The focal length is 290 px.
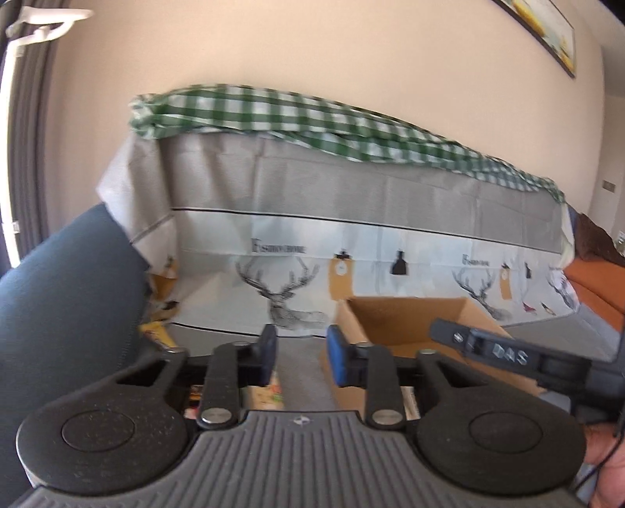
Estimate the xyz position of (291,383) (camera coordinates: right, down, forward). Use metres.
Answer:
(-0.019, 0.186, 0.417)

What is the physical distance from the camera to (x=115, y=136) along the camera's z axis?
2.051 feet

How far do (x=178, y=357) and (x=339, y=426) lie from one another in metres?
0.059

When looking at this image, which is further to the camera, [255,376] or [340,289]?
[340,289]

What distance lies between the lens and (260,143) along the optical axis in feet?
1.913

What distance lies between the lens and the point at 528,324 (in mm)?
698

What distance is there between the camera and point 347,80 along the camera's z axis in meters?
0.694

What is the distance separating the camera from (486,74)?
76.2 cm

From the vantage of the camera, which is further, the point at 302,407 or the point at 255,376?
the point at 302,407

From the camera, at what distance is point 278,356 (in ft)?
1.528

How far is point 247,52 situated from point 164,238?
21.40 inches

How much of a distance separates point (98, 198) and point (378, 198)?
781mm

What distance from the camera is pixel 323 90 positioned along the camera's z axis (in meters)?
0.694

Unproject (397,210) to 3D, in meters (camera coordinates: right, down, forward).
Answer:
(0.237, -0.132, 0.706)

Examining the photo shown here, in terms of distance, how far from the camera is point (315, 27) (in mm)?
622

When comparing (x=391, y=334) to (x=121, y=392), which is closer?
(x=121, y=392)

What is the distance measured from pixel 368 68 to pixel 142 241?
2.437 ft

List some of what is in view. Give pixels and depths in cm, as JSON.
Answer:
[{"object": "green checked cloth", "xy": [274, 113], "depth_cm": 56.6}, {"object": "dark blue cushion", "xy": [66, 297], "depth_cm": 24.4}, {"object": "deer-print cloth", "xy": [352, 242], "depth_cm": 68.8}]
